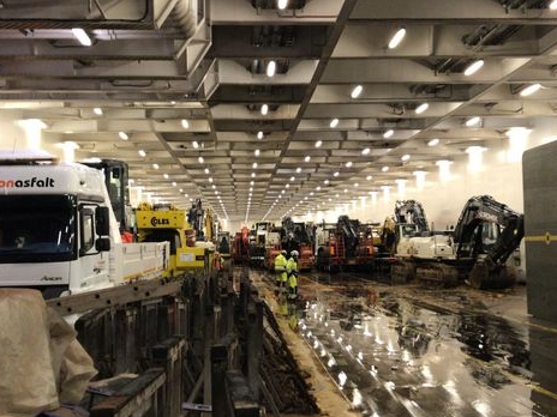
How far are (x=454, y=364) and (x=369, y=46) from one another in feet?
26.9

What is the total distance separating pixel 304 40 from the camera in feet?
47.2

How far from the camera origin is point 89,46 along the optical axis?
471 inches

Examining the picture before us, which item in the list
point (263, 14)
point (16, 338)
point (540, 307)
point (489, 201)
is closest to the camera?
point (16, 338)

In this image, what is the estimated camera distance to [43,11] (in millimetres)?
9242

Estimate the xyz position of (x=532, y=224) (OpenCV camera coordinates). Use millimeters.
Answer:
(6886, 439, 15931)

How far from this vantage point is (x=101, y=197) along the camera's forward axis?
9.16 metres

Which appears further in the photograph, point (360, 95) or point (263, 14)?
point (360, 95)

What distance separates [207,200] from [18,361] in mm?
57249

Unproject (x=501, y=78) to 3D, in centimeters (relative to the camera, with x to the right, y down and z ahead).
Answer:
(649, -379, 1710)

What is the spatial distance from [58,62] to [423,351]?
10651 millimetres

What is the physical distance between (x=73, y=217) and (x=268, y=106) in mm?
14020

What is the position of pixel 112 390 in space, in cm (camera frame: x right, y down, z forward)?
(-109, 119, 393)

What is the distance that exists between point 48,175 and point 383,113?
16126mm

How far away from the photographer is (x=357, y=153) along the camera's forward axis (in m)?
31.1

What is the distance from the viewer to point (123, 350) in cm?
629

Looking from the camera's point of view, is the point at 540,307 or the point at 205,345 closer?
the point at 205,345

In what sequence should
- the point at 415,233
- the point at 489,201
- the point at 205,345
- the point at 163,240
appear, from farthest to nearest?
the point at 415,233, the point at 489,201, the point at 163,240, the point at 205,345

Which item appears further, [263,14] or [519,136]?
[519,136]

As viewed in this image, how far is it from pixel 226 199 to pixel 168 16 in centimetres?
4979

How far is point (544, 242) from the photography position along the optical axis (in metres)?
15.3

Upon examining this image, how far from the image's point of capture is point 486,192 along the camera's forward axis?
97.4ft

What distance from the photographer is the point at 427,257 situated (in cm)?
2843
